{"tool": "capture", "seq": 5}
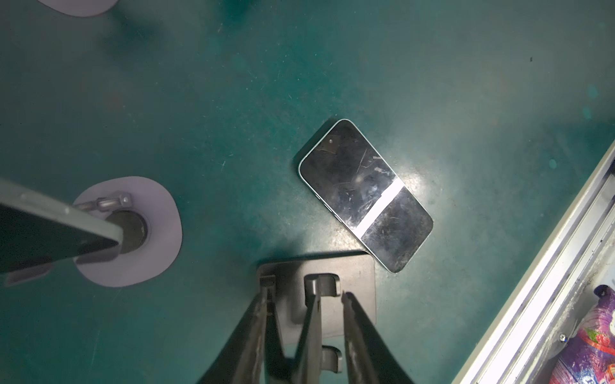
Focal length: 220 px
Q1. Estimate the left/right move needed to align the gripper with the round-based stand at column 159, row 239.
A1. The lateral offset of the round-based stand at column 159, row 239 from the gripper fingertips is 12.2 centimetres left.

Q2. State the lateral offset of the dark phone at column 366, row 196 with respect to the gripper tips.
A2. The side offset from the fingertips to the dark phone at column 366, row 196 works out to 6.3 centimetres right.

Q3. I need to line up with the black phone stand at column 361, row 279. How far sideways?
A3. Seen from the wrist camera, the black phone stand at column 361, row 279 is offset from the fingertips by 5.8 centimetres right.

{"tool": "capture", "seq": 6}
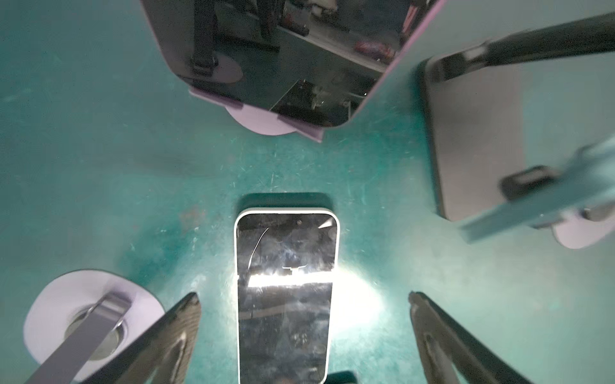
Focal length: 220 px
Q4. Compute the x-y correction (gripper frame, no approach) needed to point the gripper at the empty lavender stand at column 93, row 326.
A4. Depth aside, aligning with the empty lavender stand at column 93, row 326 needs a move of 12.6 centimetres left and 4.2 centimetres down.

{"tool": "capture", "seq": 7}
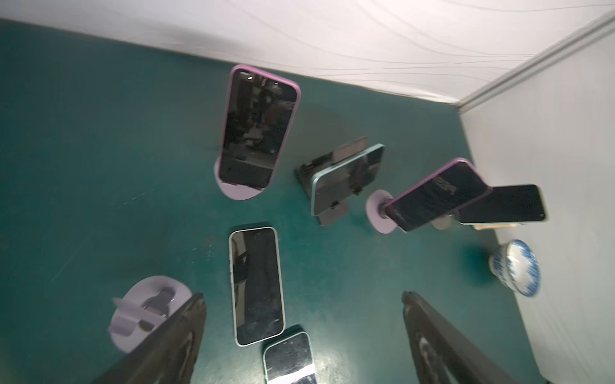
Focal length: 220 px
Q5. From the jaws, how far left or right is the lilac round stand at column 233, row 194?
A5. The left/right displacement of the lilac round stand at column 233, row 194 relative to the tool tip is 11.0 centimetres left.

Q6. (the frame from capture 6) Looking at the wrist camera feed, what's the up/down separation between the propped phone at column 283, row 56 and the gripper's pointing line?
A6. From the hand camera's perspective, the propped phone at column 283, row 56 is offset from the gripper centerline by 9.1 centimetres up.

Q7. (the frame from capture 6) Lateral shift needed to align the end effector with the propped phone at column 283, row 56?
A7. The off-center distance of the propped phone at column 283, row 56 from the gripper centerline is 0.6 centimetres left.

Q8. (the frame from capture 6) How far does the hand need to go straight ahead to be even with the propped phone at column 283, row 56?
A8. The remaining forward travel before the fingers are even with the propped phone at column 283, row 56 is 1.3 centimetres.

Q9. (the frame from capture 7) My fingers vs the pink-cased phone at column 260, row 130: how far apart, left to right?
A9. The TCP must translate sideways to align with the pink-cased phone at column 260, row 130, by 4.8 centimetres left.

